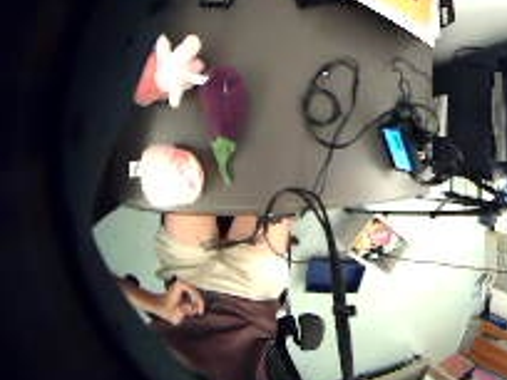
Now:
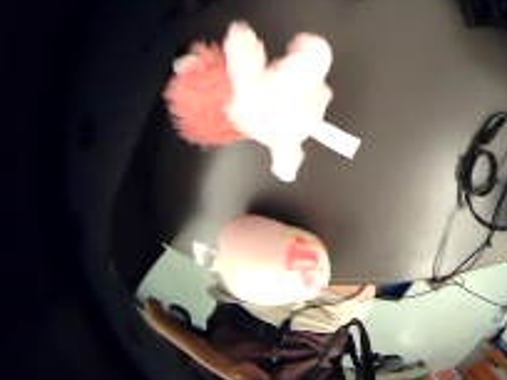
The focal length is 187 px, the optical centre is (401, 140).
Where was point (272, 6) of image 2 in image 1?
[179, 26]
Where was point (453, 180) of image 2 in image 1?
[296, 114]
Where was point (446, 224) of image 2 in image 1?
[300, 153]
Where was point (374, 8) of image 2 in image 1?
[236, 14]
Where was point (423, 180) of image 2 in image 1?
[269, 115]
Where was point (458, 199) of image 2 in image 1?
[305, 131]
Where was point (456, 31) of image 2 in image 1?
[289, 14]
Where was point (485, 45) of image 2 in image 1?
[316, 18]
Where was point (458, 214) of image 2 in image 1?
[310, 144]
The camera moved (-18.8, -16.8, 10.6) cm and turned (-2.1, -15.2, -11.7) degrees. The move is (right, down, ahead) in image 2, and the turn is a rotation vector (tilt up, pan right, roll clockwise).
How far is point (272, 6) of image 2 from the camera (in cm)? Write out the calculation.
Same point in image 1: (179, 26)
Lens distortion: too large to triangulate
Estimated depth ≈ 17.5 cm
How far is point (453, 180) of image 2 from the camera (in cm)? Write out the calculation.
Same point in image 1: (296, 114)
Lens distortion: too large to triangulate
Estimated depth ≈ 29.9 cm
